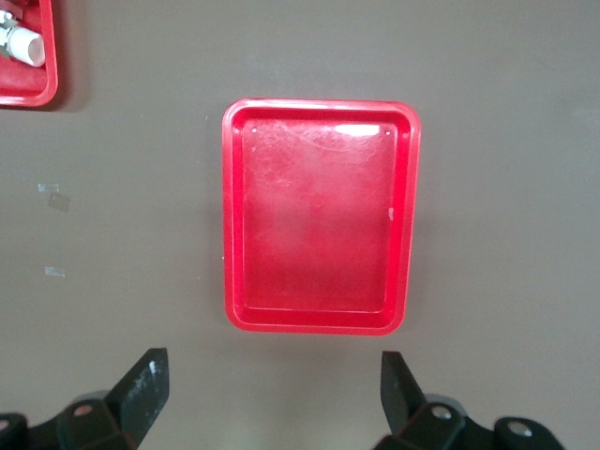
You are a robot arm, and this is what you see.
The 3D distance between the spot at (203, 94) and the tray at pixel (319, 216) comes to 23.8 cm.
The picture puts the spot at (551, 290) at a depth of 55.0 cm.
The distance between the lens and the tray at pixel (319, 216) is 53.6 cm.
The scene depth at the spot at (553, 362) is 57.4 cm.
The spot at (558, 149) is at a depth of 50.9 cm.
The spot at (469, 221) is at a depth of 53.3 cm.
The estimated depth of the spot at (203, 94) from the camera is 50.7 cm.
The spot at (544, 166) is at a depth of 51.4 cm.
